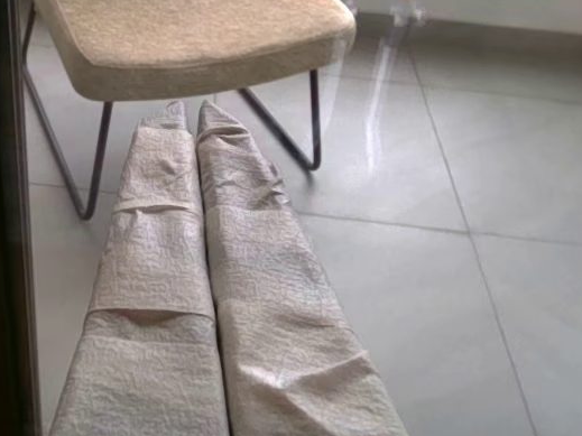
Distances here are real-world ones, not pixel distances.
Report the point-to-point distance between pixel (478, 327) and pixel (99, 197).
2.7 feet

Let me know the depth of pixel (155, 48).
4.6 feet

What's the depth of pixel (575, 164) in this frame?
6.6 feet

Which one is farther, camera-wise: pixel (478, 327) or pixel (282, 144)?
pixel (282, 144)

